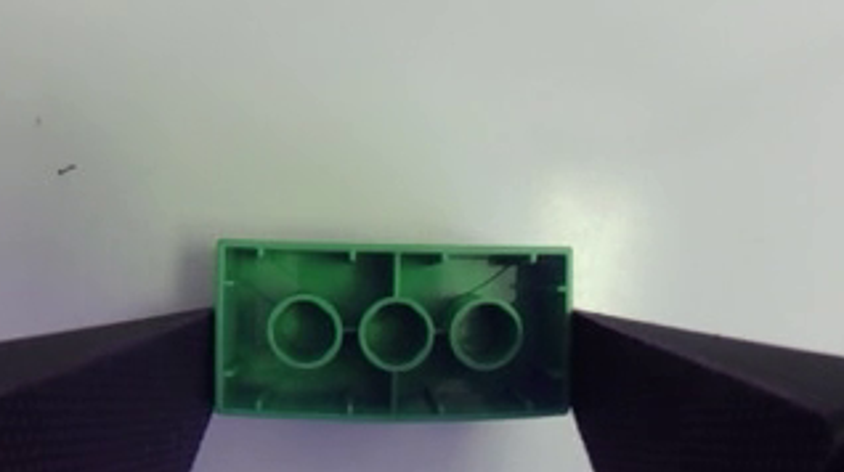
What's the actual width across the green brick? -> Roughly 3.1 centimetres.
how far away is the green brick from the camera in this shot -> The green brick sits about 10.4 centimetres away.
